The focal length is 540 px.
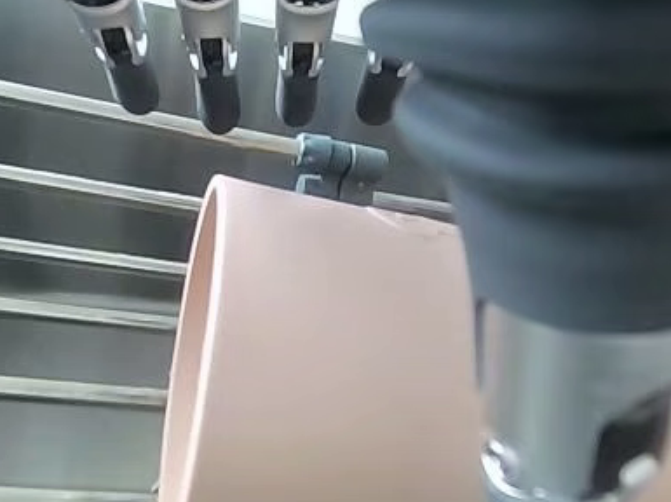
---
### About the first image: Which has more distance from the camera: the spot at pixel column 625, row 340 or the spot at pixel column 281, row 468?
The spot at pixel column 281, row 468

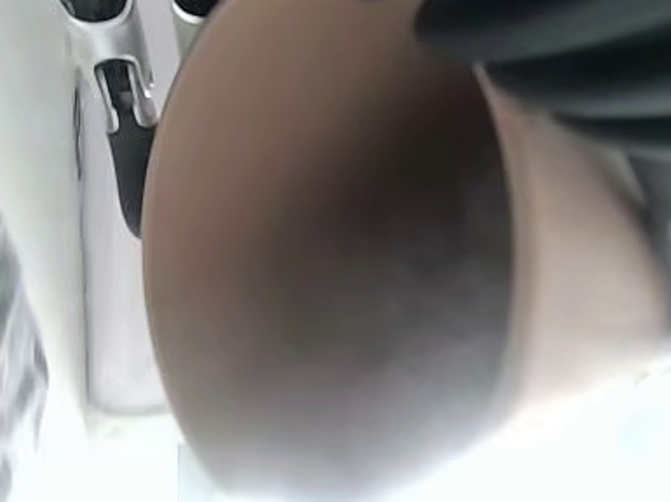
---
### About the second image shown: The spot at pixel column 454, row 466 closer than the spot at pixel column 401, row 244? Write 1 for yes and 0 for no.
1

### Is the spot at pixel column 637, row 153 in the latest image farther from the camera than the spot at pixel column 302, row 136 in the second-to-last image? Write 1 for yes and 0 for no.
0

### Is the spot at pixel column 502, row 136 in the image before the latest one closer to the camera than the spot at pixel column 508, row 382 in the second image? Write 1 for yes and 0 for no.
1

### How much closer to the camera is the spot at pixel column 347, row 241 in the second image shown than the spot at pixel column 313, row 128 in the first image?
7.9 in

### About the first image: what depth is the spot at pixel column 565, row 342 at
2.5 in

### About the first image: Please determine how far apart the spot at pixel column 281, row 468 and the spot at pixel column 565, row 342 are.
2.5 in

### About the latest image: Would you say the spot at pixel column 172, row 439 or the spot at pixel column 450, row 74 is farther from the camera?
The spot at pixel column 172, row 439

